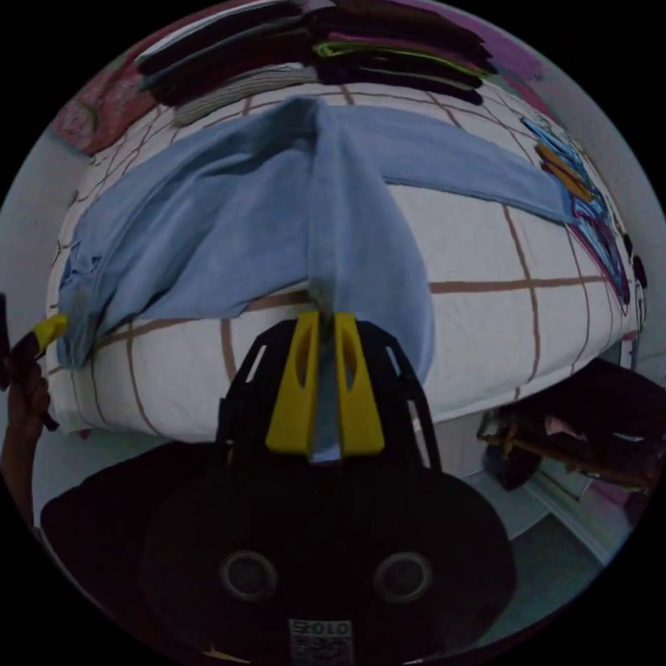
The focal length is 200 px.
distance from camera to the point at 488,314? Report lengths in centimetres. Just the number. 23
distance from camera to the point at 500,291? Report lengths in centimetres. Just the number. 23
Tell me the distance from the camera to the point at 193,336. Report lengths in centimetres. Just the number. 24
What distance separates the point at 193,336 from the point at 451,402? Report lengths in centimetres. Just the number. 37
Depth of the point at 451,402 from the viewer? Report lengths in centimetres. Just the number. 24
